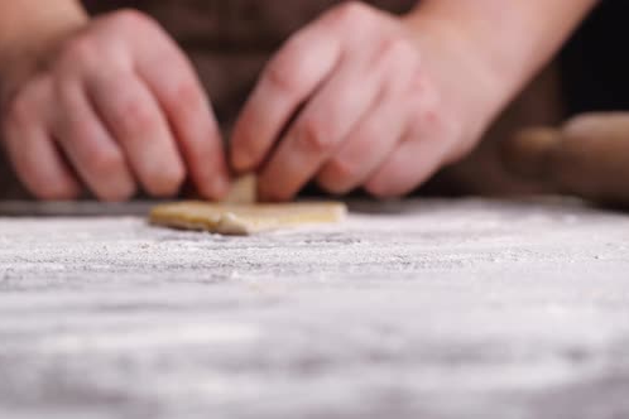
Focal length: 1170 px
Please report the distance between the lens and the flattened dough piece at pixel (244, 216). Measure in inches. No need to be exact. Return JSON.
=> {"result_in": 18}
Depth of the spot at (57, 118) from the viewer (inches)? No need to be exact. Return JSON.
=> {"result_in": 21}
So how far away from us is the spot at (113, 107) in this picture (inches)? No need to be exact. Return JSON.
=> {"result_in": 20}
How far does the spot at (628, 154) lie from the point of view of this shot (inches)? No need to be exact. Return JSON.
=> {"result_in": 22}
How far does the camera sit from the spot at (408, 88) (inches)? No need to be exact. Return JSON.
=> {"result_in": 22}
